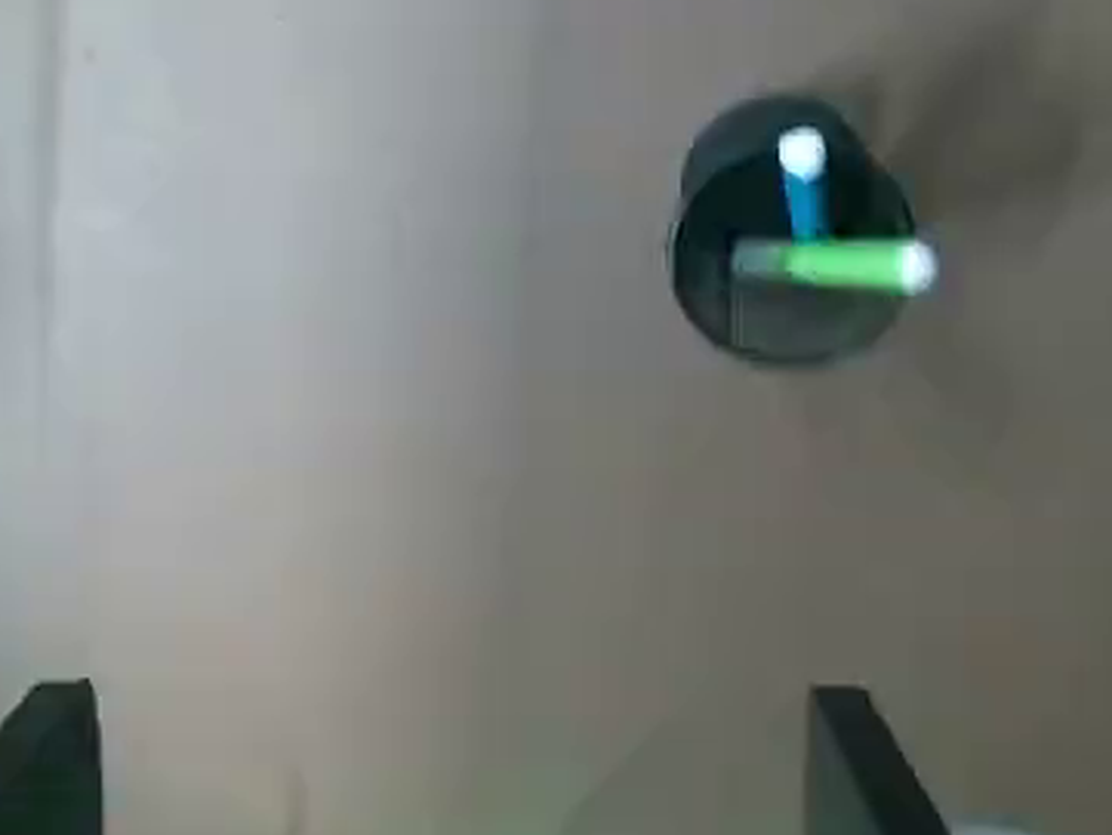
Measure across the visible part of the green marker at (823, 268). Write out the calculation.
True size ≈ 7.4 cm
Edge pixels: (731, 268), (934, 268)
Size in pixels = 934 − 731 = 203 px
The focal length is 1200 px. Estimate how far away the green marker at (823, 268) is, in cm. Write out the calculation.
Distance = focal length × true size / size in pixels = 1200 × 7.4 / 203 = 43.7 cm
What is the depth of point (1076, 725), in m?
0.60
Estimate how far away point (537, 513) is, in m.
0.60
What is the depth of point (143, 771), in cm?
69.8
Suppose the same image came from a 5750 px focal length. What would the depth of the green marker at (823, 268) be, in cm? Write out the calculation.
Distance = focal length × true size / size in pixels = 5750 × 7.4 / 203 = 209.6 cm
